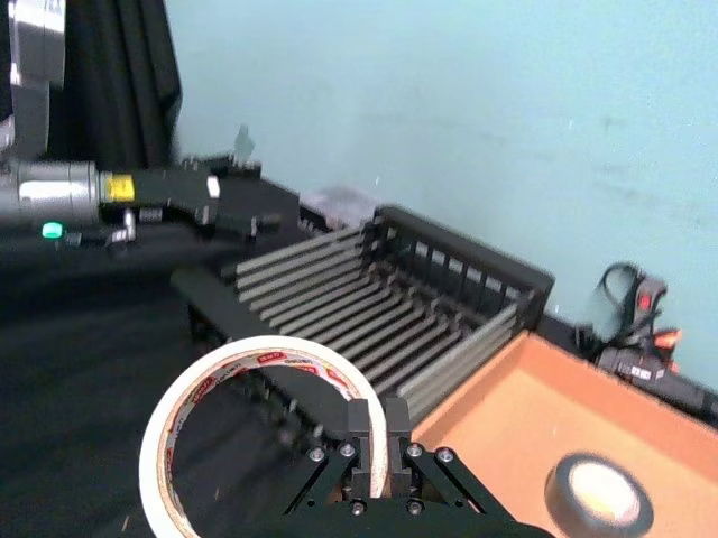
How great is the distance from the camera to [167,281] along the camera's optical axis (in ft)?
1.660

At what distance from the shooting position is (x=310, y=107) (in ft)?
2.306

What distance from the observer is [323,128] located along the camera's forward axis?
69.6 centimetres

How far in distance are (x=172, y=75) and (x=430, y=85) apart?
676 mm

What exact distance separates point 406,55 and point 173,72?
638 millimetres

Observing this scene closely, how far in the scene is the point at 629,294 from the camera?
1.453ft

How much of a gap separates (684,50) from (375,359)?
0.367m

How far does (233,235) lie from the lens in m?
0.395

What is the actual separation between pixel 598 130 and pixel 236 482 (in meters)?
0.438

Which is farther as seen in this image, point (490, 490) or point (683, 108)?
point (683, 108)

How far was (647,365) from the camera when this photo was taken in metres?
0.401

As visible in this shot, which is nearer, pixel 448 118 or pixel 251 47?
pixel 448 118

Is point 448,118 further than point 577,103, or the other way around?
point 448,118

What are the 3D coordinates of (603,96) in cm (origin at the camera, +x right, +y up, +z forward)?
(22.6, 16.8, 41.0)

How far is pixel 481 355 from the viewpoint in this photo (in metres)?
0.364

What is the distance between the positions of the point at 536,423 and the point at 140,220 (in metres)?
0.380

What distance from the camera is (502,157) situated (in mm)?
501

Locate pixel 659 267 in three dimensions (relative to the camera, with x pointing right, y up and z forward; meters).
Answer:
(0.286, 0.008, 0.421)

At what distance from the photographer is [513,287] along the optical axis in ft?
1.364

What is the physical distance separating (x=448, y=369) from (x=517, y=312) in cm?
10.1

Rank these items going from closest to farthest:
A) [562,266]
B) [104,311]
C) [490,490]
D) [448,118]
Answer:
[490,490]
[104,311]
[562,266]
[448,118]

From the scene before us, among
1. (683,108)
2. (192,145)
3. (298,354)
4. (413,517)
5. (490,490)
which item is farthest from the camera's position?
(192,145)

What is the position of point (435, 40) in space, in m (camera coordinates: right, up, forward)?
(0.087, 0.276, 0.515)
